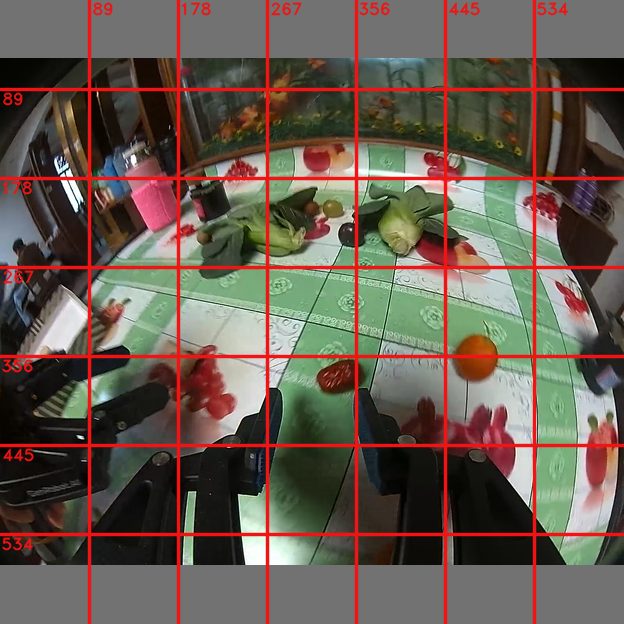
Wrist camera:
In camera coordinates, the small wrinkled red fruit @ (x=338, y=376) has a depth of 142 mm.
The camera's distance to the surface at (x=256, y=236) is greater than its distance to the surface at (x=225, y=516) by 185 mm.
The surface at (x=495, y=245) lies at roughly 230 mm from the camera.
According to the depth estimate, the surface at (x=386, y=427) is 87 mm from the camera.
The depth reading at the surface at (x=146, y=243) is 349 mm.
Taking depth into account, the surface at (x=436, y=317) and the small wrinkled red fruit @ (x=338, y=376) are 99 mm apart.
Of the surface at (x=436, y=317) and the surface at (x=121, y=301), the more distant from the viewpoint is the surface at (x=121, y=301).
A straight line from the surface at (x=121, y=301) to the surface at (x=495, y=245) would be 505 mm long.
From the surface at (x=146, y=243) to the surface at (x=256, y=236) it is 293 mm.
